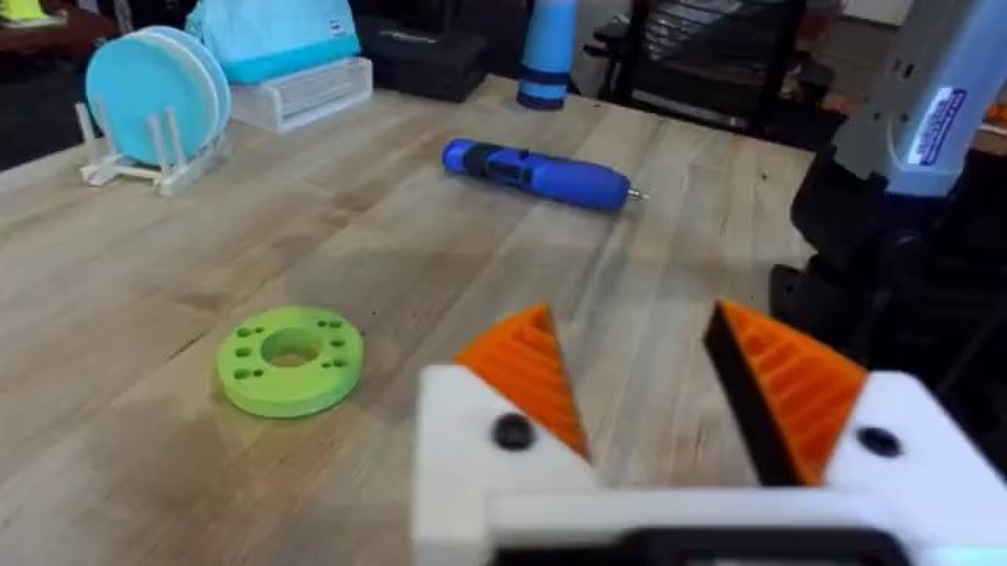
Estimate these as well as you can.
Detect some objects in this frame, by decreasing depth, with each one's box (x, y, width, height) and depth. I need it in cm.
- black mesh chair: [587, 0, 219, 135], 168.6 cm
- blue bottle: [518, 0, 59, 110], 82.8 cm
- black case: [356, 16, 132, 86], 81.3 cm
- white plastic basket: [231, 57, 142, 77], 69.0 cm
- light blue bag: [186, 0, 174, 83], 65.0 cm
- blue electric screwdriver: [442, 140, 203, 71], 60.2 cm
- light blue plate: [138, 25, 95, 112], 56.9 cm
- white dish rack: [76, 99, 155, 98], 55.1 cm
- light blue plate: [85, 36, 131, 129], 53.7 cm
- green plastic disc: [217, 307, 146, 111], 38.7 cm

